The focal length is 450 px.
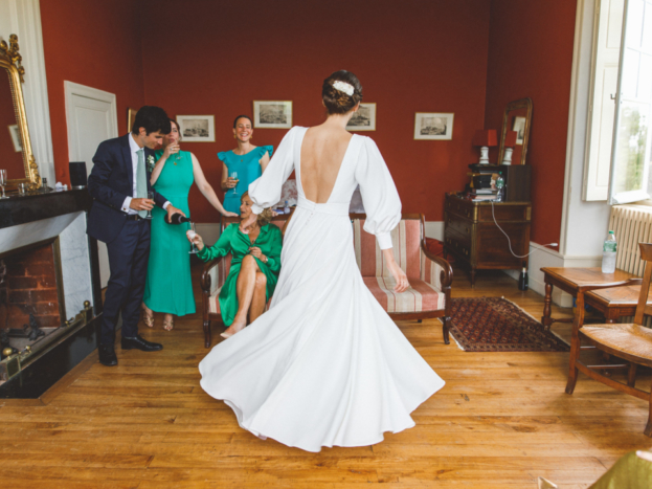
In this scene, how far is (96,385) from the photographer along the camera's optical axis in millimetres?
2888

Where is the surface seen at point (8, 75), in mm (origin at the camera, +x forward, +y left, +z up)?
(3488, 2519, 1338)

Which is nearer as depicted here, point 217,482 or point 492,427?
point 217,482

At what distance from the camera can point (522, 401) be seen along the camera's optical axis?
2765 mm

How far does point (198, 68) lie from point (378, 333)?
18.7 ft

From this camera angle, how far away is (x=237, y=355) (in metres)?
2.45

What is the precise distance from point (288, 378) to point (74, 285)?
2.74 m

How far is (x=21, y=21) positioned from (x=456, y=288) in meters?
4.98

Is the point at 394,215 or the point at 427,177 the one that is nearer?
the point at 394,215

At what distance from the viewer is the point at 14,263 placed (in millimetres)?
3650

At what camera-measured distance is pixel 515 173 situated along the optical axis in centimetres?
522

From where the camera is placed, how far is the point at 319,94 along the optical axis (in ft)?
22.0

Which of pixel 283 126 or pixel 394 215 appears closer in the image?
pixel 394 215

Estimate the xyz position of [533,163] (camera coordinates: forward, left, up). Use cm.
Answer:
(532, -241, 94)

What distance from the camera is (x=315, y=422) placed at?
6.87ft

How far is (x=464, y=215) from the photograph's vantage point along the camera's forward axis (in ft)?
18.7

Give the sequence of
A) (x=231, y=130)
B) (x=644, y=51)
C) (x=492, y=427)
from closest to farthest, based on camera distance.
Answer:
(x=492, y=427) → (x=644, y=51) → (x=231, y=130)

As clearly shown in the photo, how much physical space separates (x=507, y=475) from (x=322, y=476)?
2.76 feet

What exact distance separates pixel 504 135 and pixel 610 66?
71.4 inches

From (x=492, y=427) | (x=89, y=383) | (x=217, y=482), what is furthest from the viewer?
(x=89, y=383)

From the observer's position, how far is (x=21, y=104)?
11.7 feet

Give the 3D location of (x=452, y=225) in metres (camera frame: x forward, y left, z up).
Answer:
(6.30, -1.75, 0.26)

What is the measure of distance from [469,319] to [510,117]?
3049 mm
